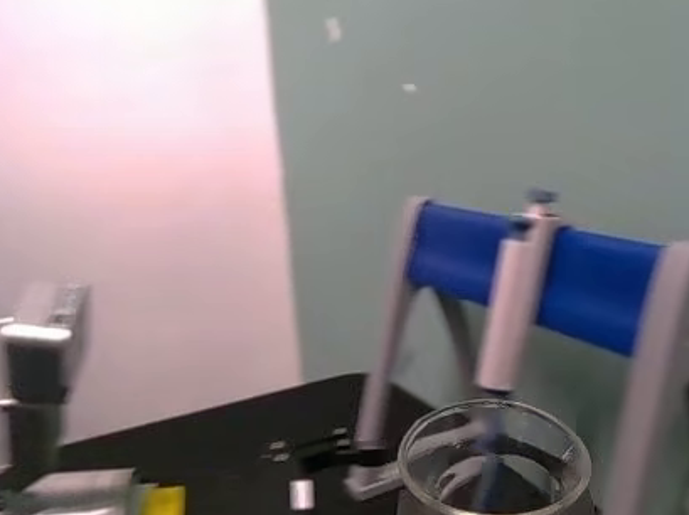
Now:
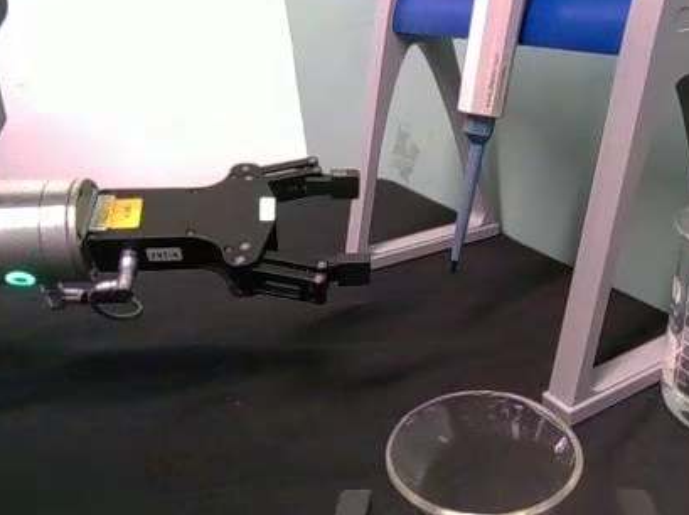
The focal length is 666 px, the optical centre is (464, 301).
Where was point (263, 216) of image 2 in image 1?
[297, 503]
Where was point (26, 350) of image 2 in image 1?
out of view
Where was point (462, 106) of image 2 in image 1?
[483, 381]
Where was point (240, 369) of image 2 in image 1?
out of view
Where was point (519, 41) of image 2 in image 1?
[535, 323]
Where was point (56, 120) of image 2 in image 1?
hidden
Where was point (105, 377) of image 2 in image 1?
out of view
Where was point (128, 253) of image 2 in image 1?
out of view
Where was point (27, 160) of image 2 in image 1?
hidden
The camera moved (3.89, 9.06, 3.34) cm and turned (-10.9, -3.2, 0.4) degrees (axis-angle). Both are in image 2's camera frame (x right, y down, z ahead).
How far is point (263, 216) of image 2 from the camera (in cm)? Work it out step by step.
Same point in image 1: (297, 503)
Lens distortion: small
With the camera's turn undone = (297, 503) rotated by (10.9, 3.2, -0.4) degrees = (343, 370)
Shift in y = 370 - 216 = 154 px
Pixels from centre = 370 - 301 = 69 px
Depth = (focal length * move down - pixels from centre * move ahead) / shift = (666 * 9.06 - 69 * 3.34) / 154 = (6033.96 - 230.46) / 154 = 5803.5 / 154 = 37.7 cm
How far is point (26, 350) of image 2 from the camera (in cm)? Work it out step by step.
Same point in image 1: out of view, so can't triangulate
Estimated depth ≈ 49.7 cm
